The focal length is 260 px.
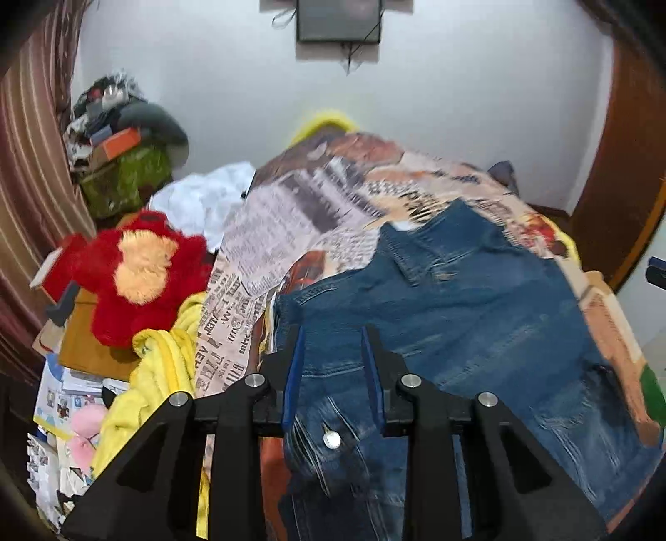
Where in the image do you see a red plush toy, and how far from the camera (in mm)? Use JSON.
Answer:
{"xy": [133, 266], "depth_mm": 337}

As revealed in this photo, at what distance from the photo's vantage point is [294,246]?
0.445 m

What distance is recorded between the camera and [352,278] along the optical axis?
351 mm

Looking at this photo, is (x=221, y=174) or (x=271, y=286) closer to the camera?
(x=271, y=286)

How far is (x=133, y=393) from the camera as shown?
0.728 feet

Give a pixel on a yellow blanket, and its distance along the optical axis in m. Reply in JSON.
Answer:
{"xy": [162, 366], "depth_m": 0.248}

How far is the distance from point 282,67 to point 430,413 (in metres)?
1.454

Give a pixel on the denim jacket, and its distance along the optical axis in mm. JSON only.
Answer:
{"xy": [458, 316], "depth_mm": 284}

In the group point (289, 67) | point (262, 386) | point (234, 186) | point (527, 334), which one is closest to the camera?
point (262, 386)

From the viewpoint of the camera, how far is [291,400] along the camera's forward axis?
7.5 cm

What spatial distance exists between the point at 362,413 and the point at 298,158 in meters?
0.565

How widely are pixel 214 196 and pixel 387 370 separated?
671mm

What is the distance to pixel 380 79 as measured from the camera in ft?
3.462

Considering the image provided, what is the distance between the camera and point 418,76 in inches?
40.38

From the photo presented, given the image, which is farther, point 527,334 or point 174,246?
point 174,246

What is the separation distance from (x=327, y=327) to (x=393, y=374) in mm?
224

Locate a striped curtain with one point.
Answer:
(29,175)

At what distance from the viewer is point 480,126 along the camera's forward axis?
1193 mm

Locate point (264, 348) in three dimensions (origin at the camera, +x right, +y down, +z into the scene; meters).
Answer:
(-0.083, 0.096, 0.288)

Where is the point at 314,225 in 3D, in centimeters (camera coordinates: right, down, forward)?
(-3.6, -8.0, 47.7)

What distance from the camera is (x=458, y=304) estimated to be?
29.2 centimetres
